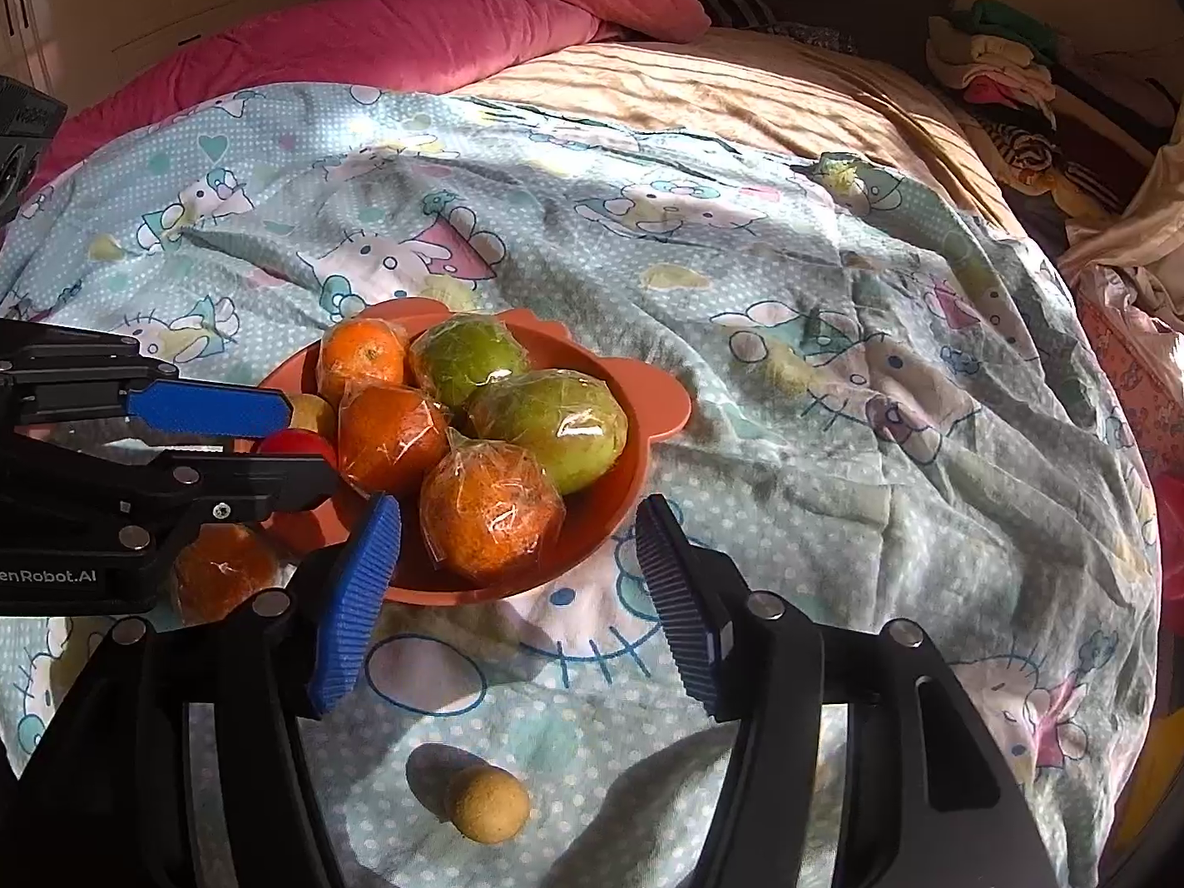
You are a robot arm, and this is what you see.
more distant: the plate @ column 646, row 411 or the tan fruit @ column 486, row 802: plate
the pink duvet @ column 373, row 36 depth value (cm): 48.6
lens-to-wrapped orange @ column 491, row 509 distance (cm): 12.5
the wrapped orange @ column 491, row 509 est. width (cm): 3.6
